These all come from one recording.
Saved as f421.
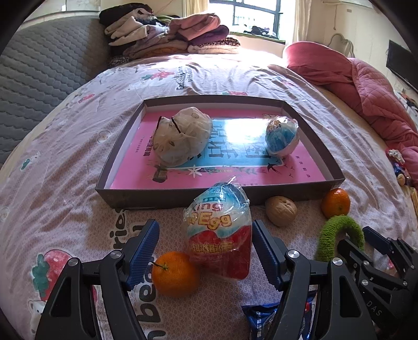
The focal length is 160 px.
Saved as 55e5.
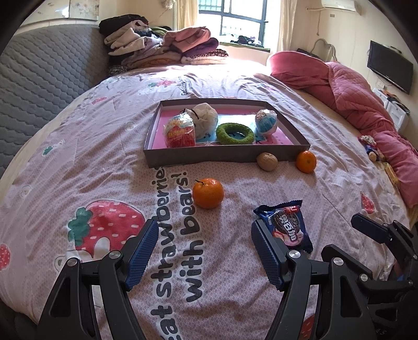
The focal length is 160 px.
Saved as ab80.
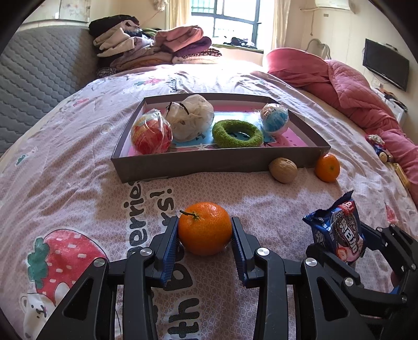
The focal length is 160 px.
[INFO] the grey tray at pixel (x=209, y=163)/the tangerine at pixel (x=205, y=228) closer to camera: the tangerine
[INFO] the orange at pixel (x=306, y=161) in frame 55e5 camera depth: 244 mm
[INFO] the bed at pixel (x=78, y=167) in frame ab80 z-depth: 180 mm
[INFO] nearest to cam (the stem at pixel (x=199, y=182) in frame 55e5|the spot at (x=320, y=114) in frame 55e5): the stem at pixel (x=199, y=182) in frame 55e5
